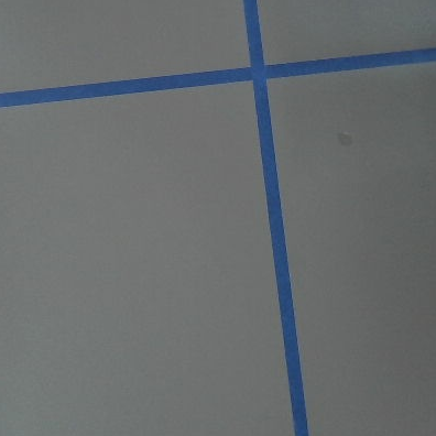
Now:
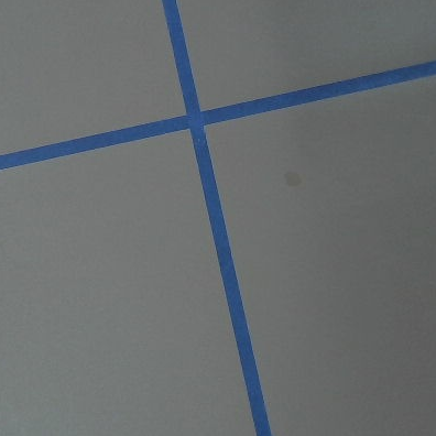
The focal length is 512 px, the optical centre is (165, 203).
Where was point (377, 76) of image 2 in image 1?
[432, 51]
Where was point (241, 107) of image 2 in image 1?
[303, 65]
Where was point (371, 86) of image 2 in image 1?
[426, 59]
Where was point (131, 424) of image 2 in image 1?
[169, 356]
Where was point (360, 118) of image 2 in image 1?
[413, 88]
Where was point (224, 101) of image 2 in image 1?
[287, 58]
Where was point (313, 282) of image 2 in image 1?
[353, 237]
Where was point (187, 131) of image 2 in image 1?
[250, 82]
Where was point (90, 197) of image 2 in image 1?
[150, 136]
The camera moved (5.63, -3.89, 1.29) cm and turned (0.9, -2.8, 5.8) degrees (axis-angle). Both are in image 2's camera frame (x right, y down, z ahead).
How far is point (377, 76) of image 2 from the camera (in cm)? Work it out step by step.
Same point in image 1: (432, 51)
Lens distortion: small
Without the rotation = (432, 51) rotated by (-0.9, 2.8, -5.8) degrees = (446, 28)
Parallax in x = 446 - 377 = 69 px
Pixels from centre = 446 - 165 = 281 px
Depth = (focal length · move right - pixels from centre · move ahead) / parallax = (512 · 5.63 - 281 · 1.29) / 69 = (2882.56 - 362.49) / 69 = 2520.07 / 69 = 36.5 cm
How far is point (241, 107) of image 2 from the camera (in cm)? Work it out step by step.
Same point in image 1: (303, 65)
Lens distortion: small
Without the rotation = (303, 65) rotated by (-0.9, 2.8, -5.8) degrees = (315, 57)
Parallax in x = 315 - 241 = 74 px
Pixels from centre = 315 - 165 = 150 px
Depth = (focal length · move right - pixels from centre · move ahead) / parallax = (512 · 5.63 - 150 · 1.29) / 74 = (2882.56 - 193.5) / 74 = 2689.06 / 74 = 36.3 cm
